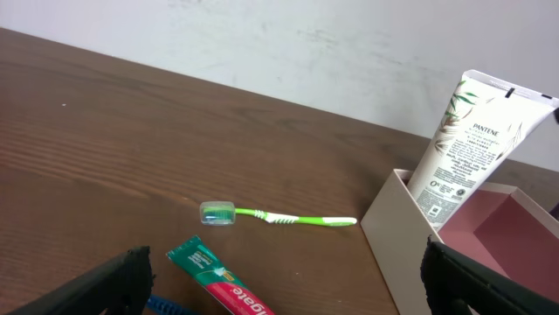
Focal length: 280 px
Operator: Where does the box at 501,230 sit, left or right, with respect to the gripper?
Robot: right
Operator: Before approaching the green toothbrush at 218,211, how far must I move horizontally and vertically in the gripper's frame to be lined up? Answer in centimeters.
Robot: left 6.8 cm, then down 11.4 cm
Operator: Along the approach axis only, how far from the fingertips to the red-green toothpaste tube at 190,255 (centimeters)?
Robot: 12.2 cm
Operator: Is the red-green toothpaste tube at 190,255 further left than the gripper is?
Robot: yes
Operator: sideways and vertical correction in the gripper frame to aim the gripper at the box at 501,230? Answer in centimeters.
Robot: right 28.9 cm, then down 17.5 cm
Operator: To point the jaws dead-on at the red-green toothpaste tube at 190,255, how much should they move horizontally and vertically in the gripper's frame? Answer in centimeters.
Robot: left 8.3 cm, then down 12.0 cm
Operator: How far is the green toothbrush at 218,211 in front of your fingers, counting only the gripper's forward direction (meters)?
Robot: 0.180 m
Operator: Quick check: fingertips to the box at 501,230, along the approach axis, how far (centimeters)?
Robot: 21.9 cm
